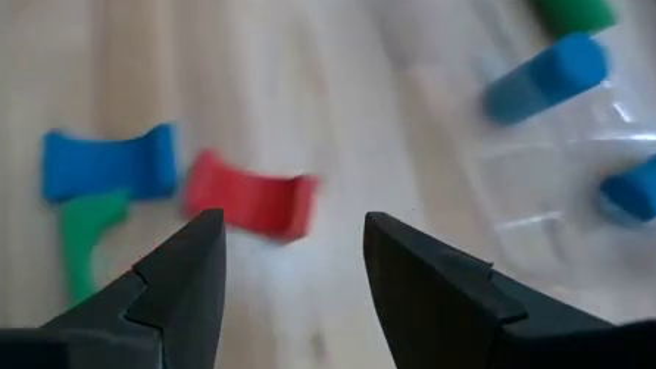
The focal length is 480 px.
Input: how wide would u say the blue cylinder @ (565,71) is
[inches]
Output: The blue cylinder @ (565,71): about 1.1 in.
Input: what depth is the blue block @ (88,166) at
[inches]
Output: Maybe 9.1 in.
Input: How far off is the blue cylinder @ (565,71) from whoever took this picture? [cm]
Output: 23.7 cm, roughly.
